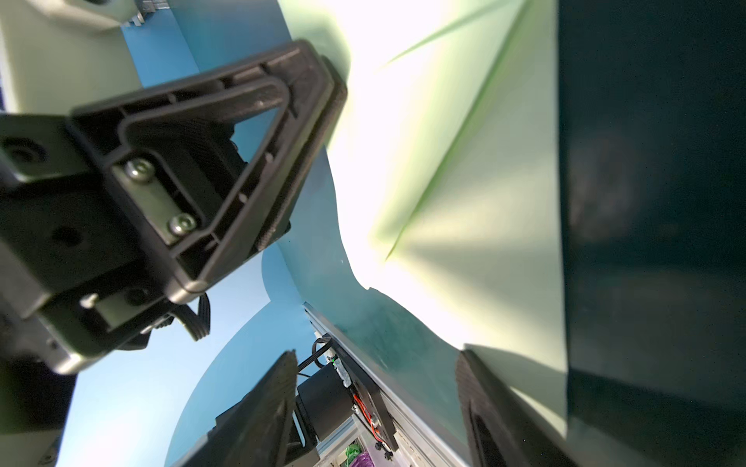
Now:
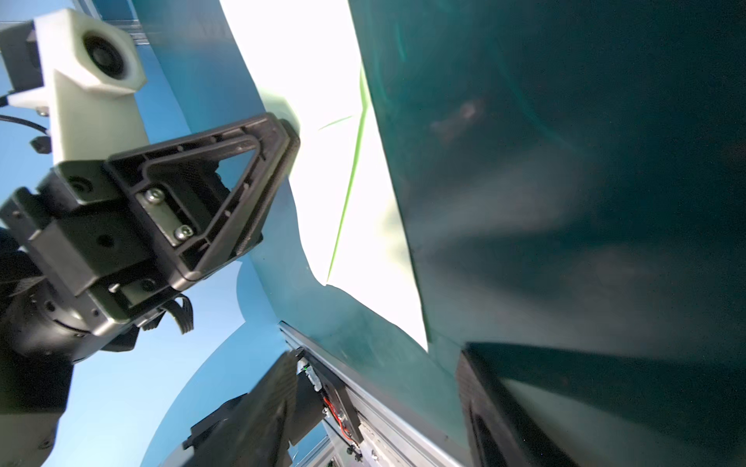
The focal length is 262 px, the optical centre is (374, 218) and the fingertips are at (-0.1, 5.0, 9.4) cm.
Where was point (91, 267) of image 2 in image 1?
[40, 280]
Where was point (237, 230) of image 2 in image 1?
[258, 221]
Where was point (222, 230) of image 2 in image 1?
[236, 222]
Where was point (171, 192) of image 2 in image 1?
[164, 166]
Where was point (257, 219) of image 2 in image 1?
[284, 204]
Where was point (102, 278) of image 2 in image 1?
[60, 294]
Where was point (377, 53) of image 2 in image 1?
out of view
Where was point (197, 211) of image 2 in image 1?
[201, 195]
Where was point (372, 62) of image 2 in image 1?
out of view
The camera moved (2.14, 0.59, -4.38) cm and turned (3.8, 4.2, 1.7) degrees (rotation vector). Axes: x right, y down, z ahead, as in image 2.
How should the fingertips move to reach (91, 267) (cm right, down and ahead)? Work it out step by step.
In image 1: (40, 280)
Lens distortion: small
With the camera's turn undone = (40, 280) rotated by (-3.8, -4.2, -1.7) degrees = (-21, 318)
Disparity in x = -21 - 91 = -112 px
Pixels from centre = -21 - 374 = -395 px
Depth = (focal length * move right - pixels from centre * move ahead) / disparity = (262 * 2.14 - (-395) * (-4.38)) / (-112) = (560.68 - 1730.1) / (-112) = -1169.42 / (-112) = 10.4 cm
Right of the camera = (x - centre x) * depth / focal length = (91 - 374) * 10.4 / 262 = -11.2 cm
Down from the camera = (y - centre y) * depth / focal length = (267 - 218) * 10.4 / 262 = 1.9 cm
From the fingertips = (right, down, depth) - fingertips = (-11.2, 1.9, 10.4) - (-0.1, 5.0, 9.4) = (-11.1, -3.1, 1.0) cm
Between the fingers? no
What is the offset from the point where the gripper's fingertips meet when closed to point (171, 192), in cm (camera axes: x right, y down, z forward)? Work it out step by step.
In image 1: (164, 166)
Lens distortion: small
With the camera's turn undone = (164, 166) rotated by (-3.8, -4.2, -1.7) degrees = (132, 188)
Disparity in x = 132 - 171 = -39 px
Pixels from centre = 132 - 374 = -242 px
Depth = (focal length * move right - pixels from centre * move ahead) / disparity = (262 * 2.14 - (-242) * (-4.38)) / (-39) = (560.68 - 1059.96) / (-39) = -499.28 / (-39) = 12.8 cm
Right of the camera ≈ -10.0 cm
Down from the camera ≈ -1.1 cm
From the fingertips = (right, down, depth) - fingertips = (-10.0, -1.1, 12.8) - (-0.1, 5.0, 9.4) = (-9.9, -6.1, 3.4) cm
Between the fingers? no
